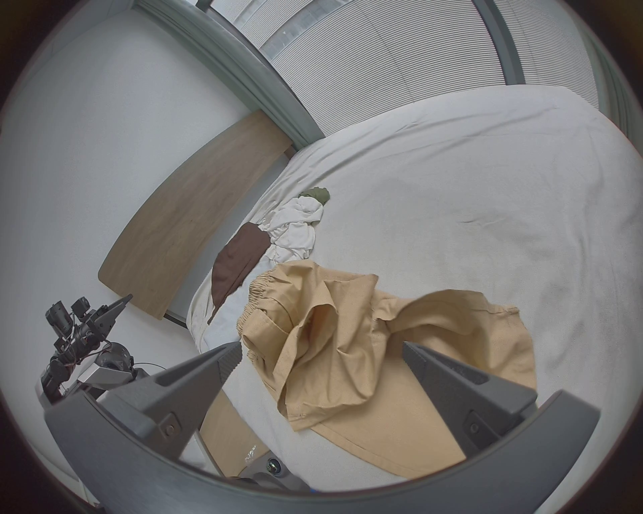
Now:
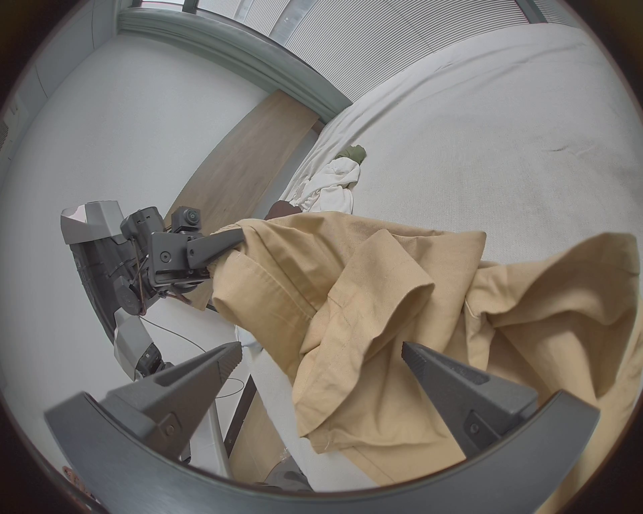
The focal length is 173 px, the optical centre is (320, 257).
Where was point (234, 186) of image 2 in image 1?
[203, 198]
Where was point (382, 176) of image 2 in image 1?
[340, 222]
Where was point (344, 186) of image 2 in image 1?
[308, 223]
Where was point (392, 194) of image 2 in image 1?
[345, 239]
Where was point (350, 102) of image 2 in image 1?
[322, 135]
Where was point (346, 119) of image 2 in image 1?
[317, 154]
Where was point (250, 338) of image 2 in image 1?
hidden
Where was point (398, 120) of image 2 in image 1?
[359, 172]
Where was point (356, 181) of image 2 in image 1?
[319, 220]
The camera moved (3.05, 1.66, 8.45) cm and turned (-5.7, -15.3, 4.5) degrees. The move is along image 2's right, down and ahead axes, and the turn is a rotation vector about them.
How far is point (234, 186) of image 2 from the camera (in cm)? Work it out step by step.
Same point in image 1: (203, 198)
Lens distortion: too large to triangulate
Depth by eye ≈ 83.6 cm
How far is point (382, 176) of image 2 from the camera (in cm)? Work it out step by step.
Same point in image 1: (340, 222)
Lens distortion: too large to triangulate
Depth by eye ≈ 29.9 cm
